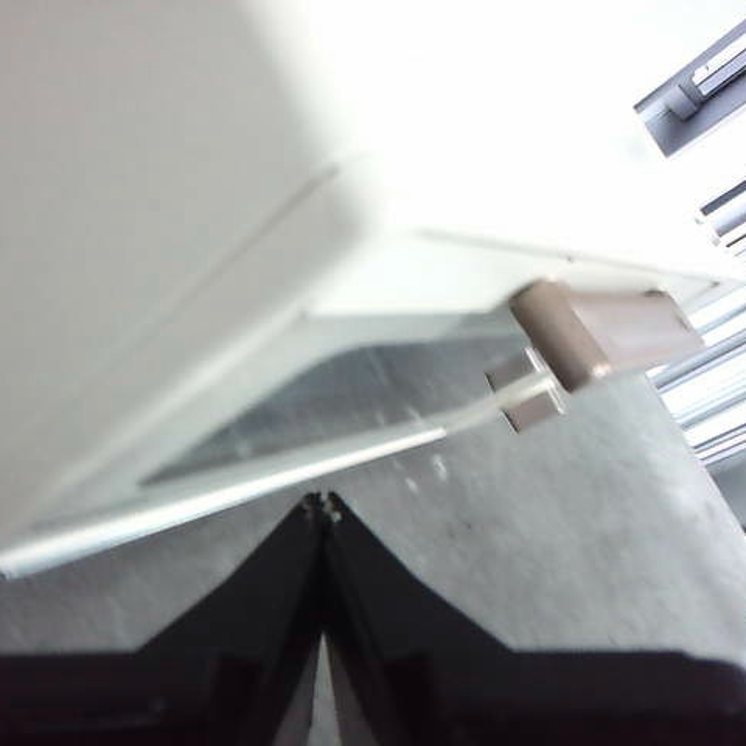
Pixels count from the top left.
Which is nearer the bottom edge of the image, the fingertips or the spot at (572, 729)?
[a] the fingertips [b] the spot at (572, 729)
b
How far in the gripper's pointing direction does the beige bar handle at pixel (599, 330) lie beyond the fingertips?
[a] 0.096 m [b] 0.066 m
b
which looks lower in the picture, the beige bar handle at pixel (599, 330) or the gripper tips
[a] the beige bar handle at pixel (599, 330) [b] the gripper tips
b
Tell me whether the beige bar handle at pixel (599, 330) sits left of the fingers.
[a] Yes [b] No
b
